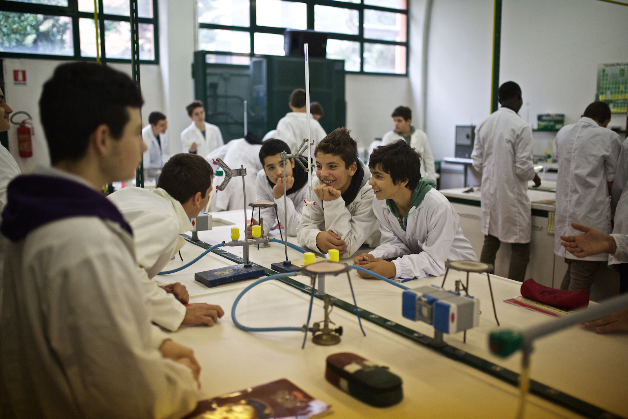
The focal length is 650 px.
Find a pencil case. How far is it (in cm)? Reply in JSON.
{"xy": [364, 379], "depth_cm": 160.0}
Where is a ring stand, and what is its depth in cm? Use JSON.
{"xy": [471, 269], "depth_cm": 185.8}
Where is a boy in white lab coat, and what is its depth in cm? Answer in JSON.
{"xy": [507, 182], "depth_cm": 439.0}
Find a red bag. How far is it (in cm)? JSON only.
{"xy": [554, 295], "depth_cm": 216.4}
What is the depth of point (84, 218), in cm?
138.2
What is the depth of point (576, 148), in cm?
394.1
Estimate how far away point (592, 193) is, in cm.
386.3
